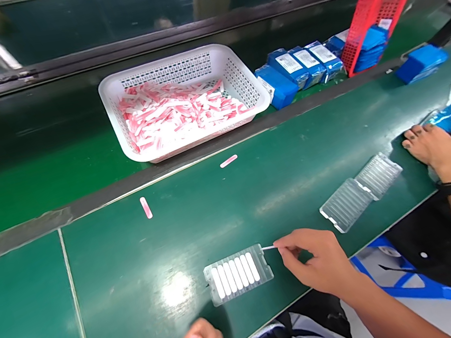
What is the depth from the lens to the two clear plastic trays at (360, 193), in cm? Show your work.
Edge pixels: (331, 222), (392, 161)
Real size parallel to the image plane: about 20.7 cm
Apparent size = sqrt((392 - 331)^2 + (222 - 161)^2) = 86 px
Focal length: about 190 px
Depth = focal length * real size / apparent size = 190 * 20.7 / 86 = 45.7 cm
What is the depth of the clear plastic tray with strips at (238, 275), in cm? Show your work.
Edge pixels: (204, 276), (268, 247)
Real size parallel to the image plane: about 13.5 cm
Apparent size = sqrt((268 - 204)^2 + (276 - 247)^2) = 70 px
Depth = focal length * real size / apparent size = 190 * 13.5 / 70 = 36.6 cm
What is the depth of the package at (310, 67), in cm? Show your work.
Edge pixels: (298, 46), (313, 85)
Real size parallel to the image plane: about 13.0 cm
Apparent size = sqrt((313 - 298)^2 + (85 - 46)^2) = 42 px
Depth = focal length * real size / apparent size = 190 * 13.0 / 42 = 58.8 cm
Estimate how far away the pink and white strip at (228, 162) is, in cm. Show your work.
Edge pixels: (220, 167), (237, 155)
Real size parallel to the image plane: about 5.2 cm
Apparent size = sqrt((237 - 220)^2 + (167 - 155)^2) = 21 px
Depth = focal length * real size / apparent size = 190 * 5.2 / 21 = 47.0 cm
